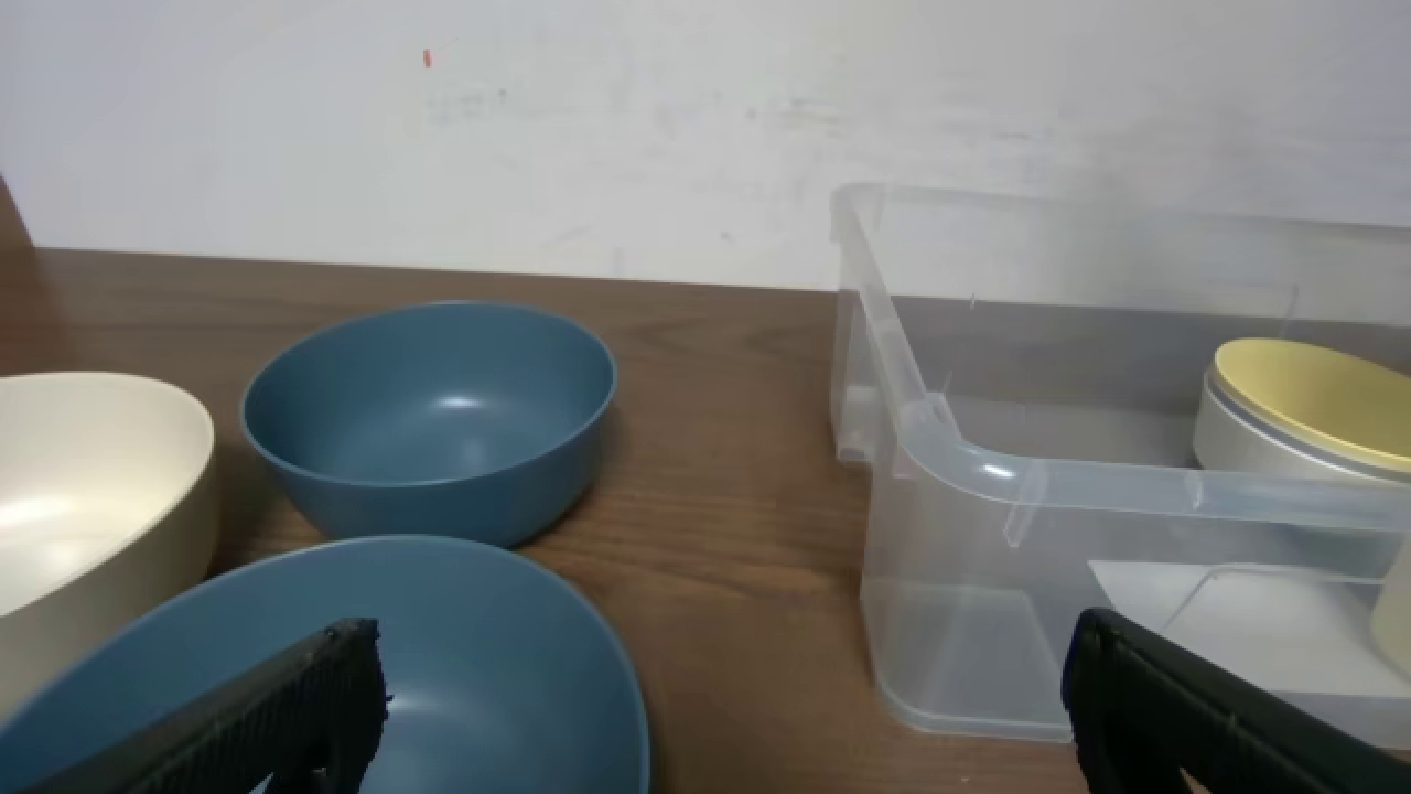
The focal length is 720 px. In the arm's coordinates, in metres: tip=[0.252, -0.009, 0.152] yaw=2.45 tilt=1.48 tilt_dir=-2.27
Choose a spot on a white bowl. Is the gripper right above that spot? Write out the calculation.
White bowl: at (104, 433)
Going straight down, the gripper lands: below the picture
Error right in the picture ≈ -0.274 m
Error up in the picture ≈ 0.210 m
Picture right, in the arm's axes = (cos(yaw), sin(yaw)) = (cos(2.45), sin(2.45)) = (-0.770, 0.638)
Picture up, in the arm's axes = (-sin(yaw), cos(yaw)) = (-0.638, -0.770)
Move = error right · picture right + error up · picture up = -0.274 · (-0.770, 0.638) + 0.210 · (-0.638, -0.770) = (0.077, -0.337) m
New position = tip + move = (0.252, -0.009) + (0.077, -0.337) = (0.329, -0.346) m
Distance to move = √(0.077² + (-0.337)²) = 0.346 m
Lined up (within 0.02 m)? 0.346 ≥ 0.02, so no
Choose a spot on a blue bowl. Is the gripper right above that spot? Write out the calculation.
Blue bowl: at (424, 415)
Going straight down, the gripper lands: below the picture
Error right in the picture ≈ -0.148 m
Error up in the picture ≈ 0.272 m
Picture right, in the arm's axes = (cos(yaw), sin(yaw)) = (cos(2.45), sin(2.45)) = (-0.770, 0.638)
Picture up, in the arm's axes = (-sin(yaw), cos(yaw)) = (-0.638, -0.770)
Move = error right · picture right + error up · picture up = -0.148 · (-0.770, 0.638) + 0.272 · (-0.638, -0.770) = (-0.060, -0.304) m
New position = tip + move = (0.252, -0.009) + (-0.060, -0.304) = (0.192, -0.313) m
Distance to move = √((-0.060)² + (-0.304)²) = 0.310 m
Lined up (within 0.02 m)? 0.310 ≥ 0.02, so no
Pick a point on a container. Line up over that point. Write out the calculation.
Container: at (1041, 316)
Going straight down, the gripper lands: below the picture
Error right in the picture ≈ 0.212 m
Error up in the picture ≈ 0.341 m
Picture right, in the arm's axes = (cos(yaw), sin(yaw)) = (cos(2.45), sin(2.45)) = (-0.770, 0.638)
Picture up, in the arm's axes = (-sin(yaw), cos(yaw)) = (-0.638, -0.770)
Move = error right · picture right + error up · picture up = 0.212 · (-0.770, 0.638) + 0.341 · (-0.638, -0.770) = (-0.381, -0.127) m
New position = tip + move = (0.252, -0.009) + (-0.381, -0.127) = (-0.129, -0.136) m
Distance to move = √((-0.381)² + (-0.127)²) = 0.402 m
Lined up already (within 0.02 m)? 0.402 ≥ 0.02, so no
